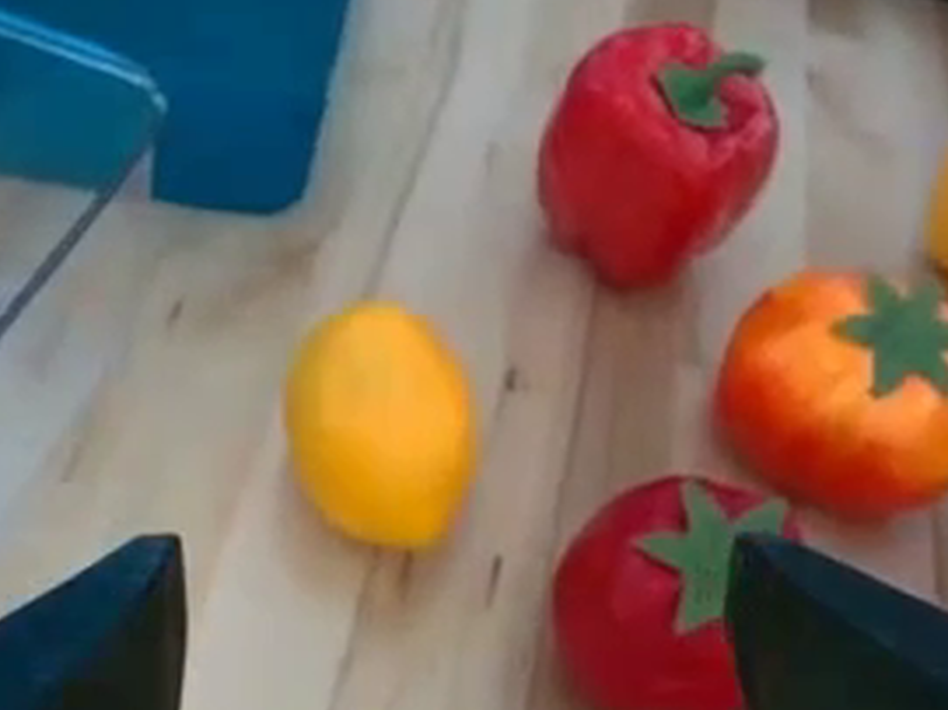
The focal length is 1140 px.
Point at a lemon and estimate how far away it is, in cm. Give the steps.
Position in the image: (379, 421)
Edges: (379, 302), (379, 547)
Span in the image = 547 − 302 = 245 px
Actual span ≈ 7.2 cm
Distance = focal length × actual span ÷ span in the image = 1140 × 7.2 ÷ 245 = 33.5 cm
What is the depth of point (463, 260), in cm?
42.3
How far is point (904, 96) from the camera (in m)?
0.520
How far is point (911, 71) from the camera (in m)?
0.532
